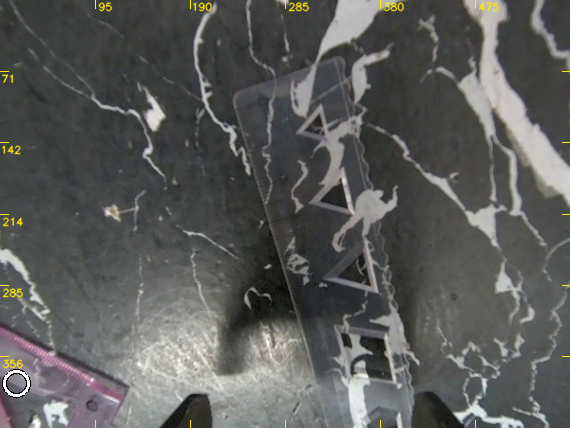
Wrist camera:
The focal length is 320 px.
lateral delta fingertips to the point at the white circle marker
10.1 centimetres left

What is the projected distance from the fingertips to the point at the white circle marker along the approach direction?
1.1 centimetres

